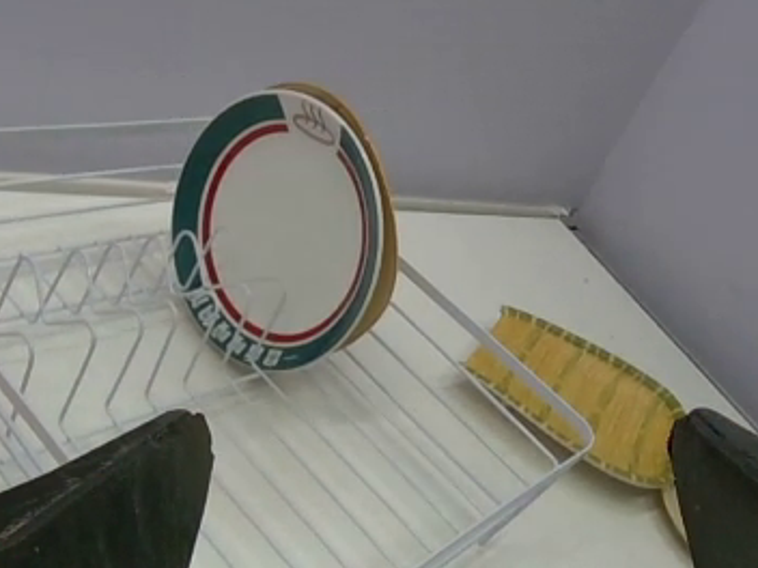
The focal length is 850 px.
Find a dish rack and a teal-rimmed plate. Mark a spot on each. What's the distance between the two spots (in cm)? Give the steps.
Dish rack: at (369, 463), depth ≈ 61.9 cm
Teal-rimmed plate: at (278, 216), depth ≈ 61.0 cm
Gap across the image ≈ 19.2 cm
Depth gap = 61.9 - 61.0 = 0.9 cm
Straight-line distance = √(gap across the image² + depth gap²) = √(19.2² + 0.9²) = 19.2 cm
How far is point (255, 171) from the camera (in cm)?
61.6
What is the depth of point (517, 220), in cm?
104.3
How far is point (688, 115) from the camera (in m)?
1.02
